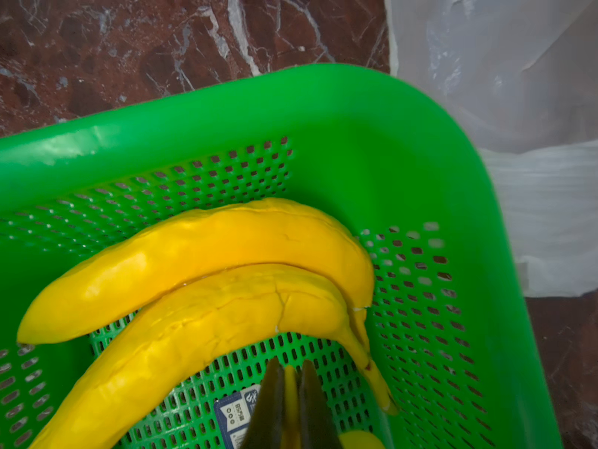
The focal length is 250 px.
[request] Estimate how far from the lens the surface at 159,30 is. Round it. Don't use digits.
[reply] Seventeen centimetres
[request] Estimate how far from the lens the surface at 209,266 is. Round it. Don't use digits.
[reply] Twelve centimetres
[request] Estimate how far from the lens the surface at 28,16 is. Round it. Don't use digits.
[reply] Sixteen centimetres
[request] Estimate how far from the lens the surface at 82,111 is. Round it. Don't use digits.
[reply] Sixteen centimetres
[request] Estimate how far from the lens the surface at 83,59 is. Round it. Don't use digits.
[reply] Sixteen centimetres
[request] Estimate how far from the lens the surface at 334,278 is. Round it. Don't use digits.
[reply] Fourteen centimetres
